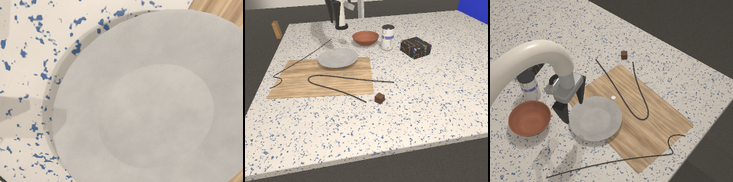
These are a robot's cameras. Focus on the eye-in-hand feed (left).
Of pixel [85, 67] and the plate at [162, 108], the shallower in depth is pixel [85, 67].
Pixel [22, 148] has a depth from the camera of 23.4 cm.
A string stretched from pixel [53, 171] to the plate at [162, 108] would measure 13.7 cm.
In camera coordinates, pixel [69, 59] has a depth of 21.5 cm.
The real-world distance between pixel [116, 96] and pixel [85, 67] is approximately 4.4 cm.
